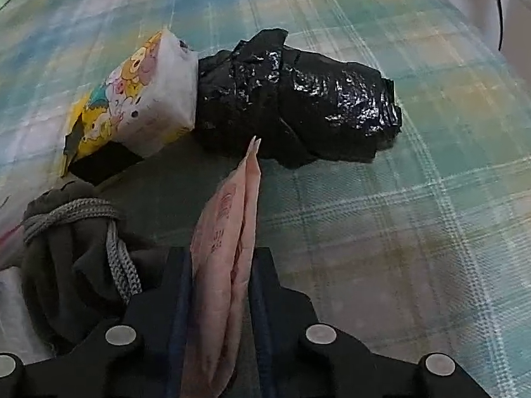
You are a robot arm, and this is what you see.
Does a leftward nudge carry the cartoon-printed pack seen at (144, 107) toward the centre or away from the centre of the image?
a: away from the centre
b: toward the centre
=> a
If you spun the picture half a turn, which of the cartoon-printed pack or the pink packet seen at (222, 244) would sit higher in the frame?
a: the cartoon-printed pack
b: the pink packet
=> b
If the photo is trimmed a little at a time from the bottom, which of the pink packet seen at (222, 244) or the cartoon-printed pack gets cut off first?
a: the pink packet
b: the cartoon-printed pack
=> a
